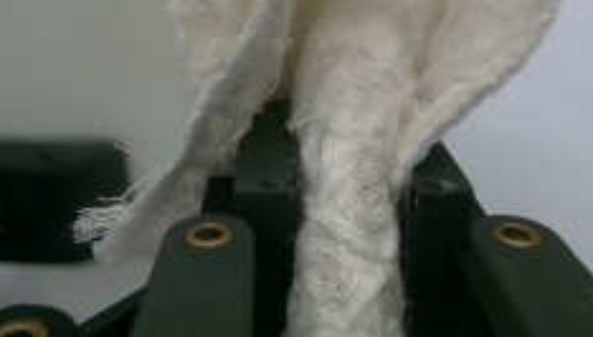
distance from camera to pixel (315, 198), in meters?

0.081 meters.

How far does the camera sit from pixel (388, 36), in meters?

0.086 meters.

Okay, pixel (89, 287) versus pixel (302, 115): which one's closer to the camera?

Pixel (302, 115).

